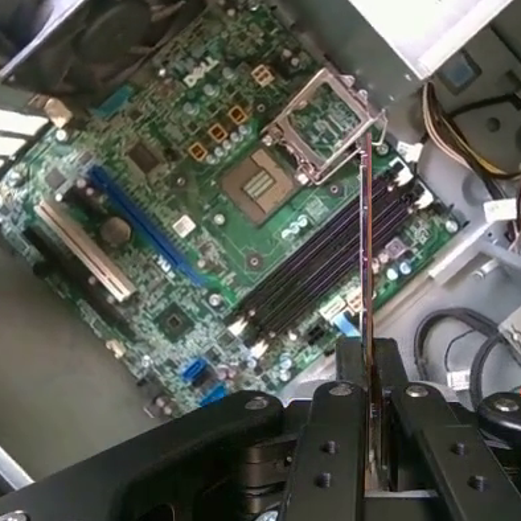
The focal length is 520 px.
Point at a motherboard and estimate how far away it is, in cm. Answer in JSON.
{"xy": [187, 213], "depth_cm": 36.1}
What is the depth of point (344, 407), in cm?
11.0
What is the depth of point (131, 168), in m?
0.359
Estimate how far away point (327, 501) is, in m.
0.075
